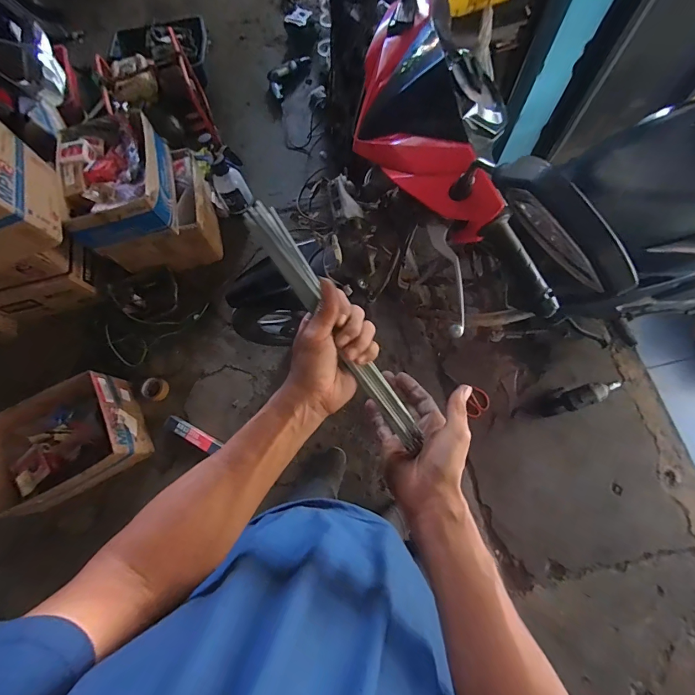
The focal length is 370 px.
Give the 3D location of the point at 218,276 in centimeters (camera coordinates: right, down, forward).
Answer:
(-58.0, -32.2, 163.4)

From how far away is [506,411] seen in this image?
57.10 inches

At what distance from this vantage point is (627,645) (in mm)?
1223

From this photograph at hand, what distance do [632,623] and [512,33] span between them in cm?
182.6

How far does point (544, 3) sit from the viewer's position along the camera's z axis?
3.416 feet

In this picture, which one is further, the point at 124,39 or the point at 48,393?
the point at 124,39

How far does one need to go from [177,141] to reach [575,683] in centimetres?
265.4

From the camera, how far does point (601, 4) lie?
103.5 centimetres

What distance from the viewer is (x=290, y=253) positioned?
0.380 m

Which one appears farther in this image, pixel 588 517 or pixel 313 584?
pixel 588 517

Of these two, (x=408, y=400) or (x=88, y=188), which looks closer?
(x=408, y=400)

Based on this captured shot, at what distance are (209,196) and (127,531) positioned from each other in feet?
4.965

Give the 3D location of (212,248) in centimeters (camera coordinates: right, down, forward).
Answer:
(-59.5, -43.8, 160.1)

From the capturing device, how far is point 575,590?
1.273 meters

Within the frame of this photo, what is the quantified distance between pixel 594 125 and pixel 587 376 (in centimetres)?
99.0

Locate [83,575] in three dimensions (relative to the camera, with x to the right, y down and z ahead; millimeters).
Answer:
(-218, 187, 312)

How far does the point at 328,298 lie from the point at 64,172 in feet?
4.953

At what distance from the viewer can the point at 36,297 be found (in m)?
1.599

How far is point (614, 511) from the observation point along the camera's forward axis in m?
1.328

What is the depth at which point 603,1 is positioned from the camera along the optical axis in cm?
102.8

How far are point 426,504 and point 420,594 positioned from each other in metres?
0.138

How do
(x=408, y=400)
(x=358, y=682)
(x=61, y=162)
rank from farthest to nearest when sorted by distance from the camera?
1. (x=61, y=162)
2. (x=408, y=400)
3. (x=358, y=682)

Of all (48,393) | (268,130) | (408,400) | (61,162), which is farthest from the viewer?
(268,130)
